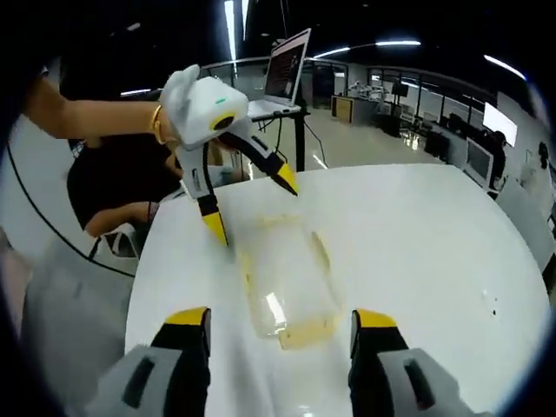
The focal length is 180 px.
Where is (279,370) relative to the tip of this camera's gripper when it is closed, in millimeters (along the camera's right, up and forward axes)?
(-11, -97, 17)

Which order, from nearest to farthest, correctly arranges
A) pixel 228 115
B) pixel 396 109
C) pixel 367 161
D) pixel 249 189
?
pixel 228 115, pixel 249 189, pixel 367 161, pixel 396 109

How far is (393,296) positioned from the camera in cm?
19.3

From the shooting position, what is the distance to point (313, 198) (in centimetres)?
35.7

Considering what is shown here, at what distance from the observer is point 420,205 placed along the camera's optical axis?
12.92 inches

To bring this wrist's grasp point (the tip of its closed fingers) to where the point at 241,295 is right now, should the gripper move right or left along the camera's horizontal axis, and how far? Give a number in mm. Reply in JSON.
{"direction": "left", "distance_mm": 59}

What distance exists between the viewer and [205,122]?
0.137m

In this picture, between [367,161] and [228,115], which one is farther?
[367,161]

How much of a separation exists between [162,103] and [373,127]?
4.948 m

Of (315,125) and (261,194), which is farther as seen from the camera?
(315,125)

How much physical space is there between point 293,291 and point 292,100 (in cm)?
42.1

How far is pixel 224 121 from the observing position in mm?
147

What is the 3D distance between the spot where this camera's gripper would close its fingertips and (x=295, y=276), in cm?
10.6

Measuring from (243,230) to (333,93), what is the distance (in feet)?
18.281

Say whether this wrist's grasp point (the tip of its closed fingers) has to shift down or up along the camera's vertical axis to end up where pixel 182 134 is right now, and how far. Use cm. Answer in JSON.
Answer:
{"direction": "up", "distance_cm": 14.4}

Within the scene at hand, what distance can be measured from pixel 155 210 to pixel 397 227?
27.39 inches

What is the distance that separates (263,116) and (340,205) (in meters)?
0.282

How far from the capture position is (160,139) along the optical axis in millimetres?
192

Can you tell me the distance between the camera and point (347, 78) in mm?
3615

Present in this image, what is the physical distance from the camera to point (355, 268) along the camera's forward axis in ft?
0.762

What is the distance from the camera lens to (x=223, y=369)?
0.472ft

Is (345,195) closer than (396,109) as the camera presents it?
Yes

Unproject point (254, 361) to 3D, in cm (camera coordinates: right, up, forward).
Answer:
(-2.5, -14.7, 15.3)

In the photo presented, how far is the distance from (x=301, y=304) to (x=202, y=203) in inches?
6.57

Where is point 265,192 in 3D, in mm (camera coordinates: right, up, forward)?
(-28, 65, 383)

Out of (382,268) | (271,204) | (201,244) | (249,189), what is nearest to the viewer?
(382,268)

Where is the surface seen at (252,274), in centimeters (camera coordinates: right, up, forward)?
(-3.5, -6.9, 23.7)
